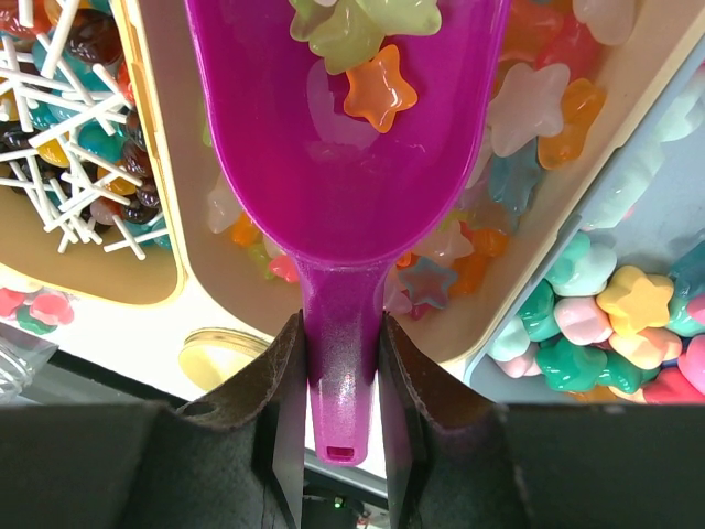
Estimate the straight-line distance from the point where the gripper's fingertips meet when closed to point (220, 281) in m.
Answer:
0.049

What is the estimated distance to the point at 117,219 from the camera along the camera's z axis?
0.173 metres

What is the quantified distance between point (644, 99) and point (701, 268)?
0.086 m

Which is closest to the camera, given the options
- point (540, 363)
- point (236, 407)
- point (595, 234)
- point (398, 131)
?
point (236, 407)

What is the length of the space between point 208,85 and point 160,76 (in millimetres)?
12

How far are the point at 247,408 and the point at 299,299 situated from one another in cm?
10.0

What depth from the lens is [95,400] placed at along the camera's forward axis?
1.306 ft

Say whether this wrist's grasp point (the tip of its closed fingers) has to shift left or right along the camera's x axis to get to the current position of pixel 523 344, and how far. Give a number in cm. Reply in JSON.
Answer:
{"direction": "right", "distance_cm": 6.6}

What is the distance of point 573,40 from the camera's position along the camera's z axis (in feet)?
0.292

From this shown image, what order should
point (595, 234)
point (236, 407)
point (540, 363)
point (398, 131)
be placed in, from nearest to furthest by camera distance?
point (236, 407) → point (398, 131) → point (595, 234) → point (540, 363)

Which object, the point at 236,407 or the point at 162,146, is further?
the point at 162,146

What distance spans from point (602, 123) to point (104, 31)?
0.123 m

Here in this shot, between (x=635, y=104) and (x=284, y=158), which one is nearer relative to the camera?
(x=635, y=104)

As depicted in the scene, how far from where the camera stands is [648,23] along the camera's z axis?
0.251 ft

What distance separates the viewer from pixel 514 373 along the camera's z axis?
0.570ft

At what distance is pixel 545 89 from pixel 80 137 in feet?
0.476

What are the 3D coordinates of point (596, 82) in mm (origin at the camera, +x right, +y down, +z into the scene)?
(53, -39, 91)

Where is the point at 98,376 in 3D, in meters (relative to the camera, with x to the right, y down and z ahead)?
(-0.219, 0.096, 0.371)

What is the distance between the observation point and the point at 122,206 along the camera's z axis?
170 mm

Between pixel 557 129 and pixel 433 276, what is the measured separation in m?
0.073

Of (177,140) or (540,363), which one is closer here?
(177,140)

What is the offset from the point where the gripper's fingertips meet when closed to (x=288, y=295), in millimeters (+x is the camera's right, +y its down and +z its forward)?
(-23, -9, 24)

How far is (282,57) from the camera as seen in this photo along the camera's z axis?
0.319ft

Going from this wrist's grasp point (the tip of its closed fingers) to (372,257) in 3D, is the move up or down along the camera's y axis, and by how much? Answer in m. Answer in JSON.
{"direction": "up", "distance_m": 0.023}

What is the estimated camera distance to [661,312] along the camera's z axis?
141 mm

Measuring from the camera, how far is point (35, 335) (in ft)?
0.919

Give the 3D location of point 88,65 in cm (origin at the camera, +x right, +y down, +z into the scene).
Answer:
(-7.2, -5.5, 11.8)
